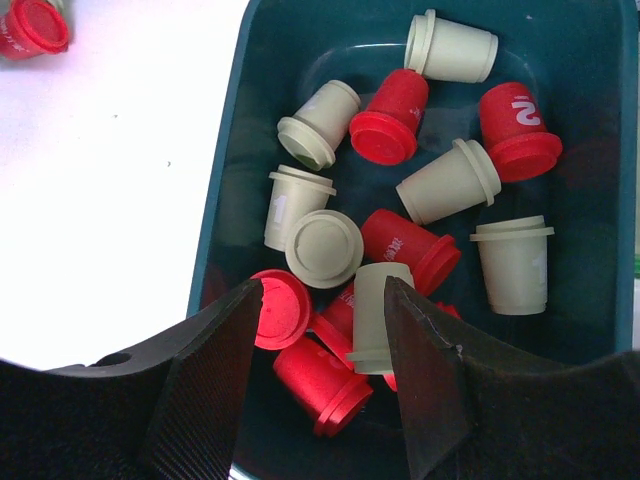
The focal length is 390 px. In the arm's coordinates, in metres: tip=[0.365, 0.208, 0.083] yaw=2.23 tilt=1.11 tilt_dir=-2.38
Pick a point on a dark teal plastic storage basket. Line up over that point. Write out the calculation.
Dark teal plastic storage basket: pixel (572, 49)
Going straight down, the gripper lands at: (330, 298)
Offset right in the picture ≈ 0.118 m
Offset up in the picture ≈ 0.111 m
Picture right, in the arm's axes = (cos(yaw), sin(yaw)) = (cos(2.23), sin(2.23)) = (-0.612, 0.790)
Picture up, in the arm's axes = (-sin(yaw), cos(yaw)) = (-0.790, -0.612)
Move = offset right × picture right + offset up × picture up = 0.118 × (-0.612, 0.790) + 0.111 × (-0.790, -0.612) = (-0.160, 0.025) m
Goal = tip + move = (0.365, 0.208) + (-0.160, 0.025) = (0.205, 0.233) m
Length of the move = √((-0.160)² + 0.025²) = 0.162 m
Lined up already (within 0.02 m)? 0.162 ≥ 0.02, so no
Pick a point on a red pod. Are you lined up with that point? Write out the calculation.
Red pod: pixel (383, 130)
Going straight down, the gripper lands at: (330, 298)
Offset right in the picture ≈ 0.030 m
Offset up in the picture ≈ 0.081 m
Picture right, in the arm's axes = (cos(yaw), sin(yaw)) = (cos(2.23), sin(2.23)) = (-0.612, 0.790)
Picture up, in the arm's axes = (-sin(yaw), cos(yaw)) = (-0.790, -0.612)
Move = offset right × picture right + offset up × picture up = 0.030 × (-0.612, 0.790) + 0.081 × (-0.790, -0.612) = (-0.082, -0.026) m
Goal = tip + move = (0.365, 0.208) + (-0.082, -0.026) = (0.283, 0.182) m
Length of the move = √((-0.082)² + (-0.026)²) = 0.086 m
Lined up (within 0.02 m)? 0.086 ≥ 0.02, so no
